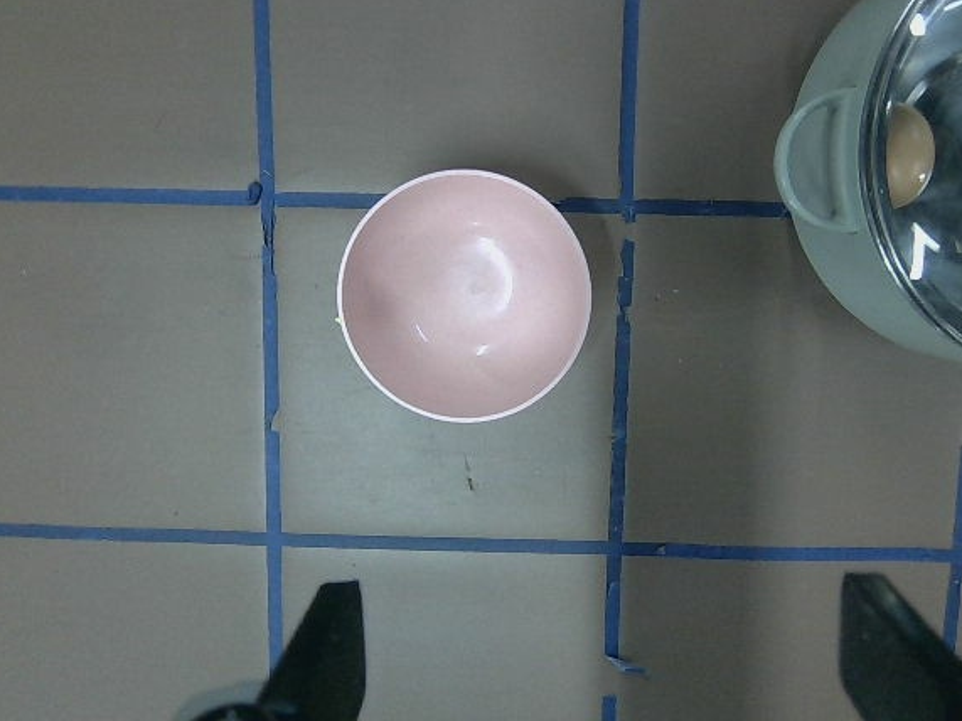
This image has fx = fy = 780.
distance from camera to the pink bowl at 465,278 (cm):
50.9
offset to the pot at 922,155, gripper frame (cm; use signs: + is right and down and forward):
(+20.3, -11.9, +28.6)
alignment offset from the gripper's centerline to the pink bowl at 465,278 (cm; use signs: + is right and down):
(-5.8, -4.7)
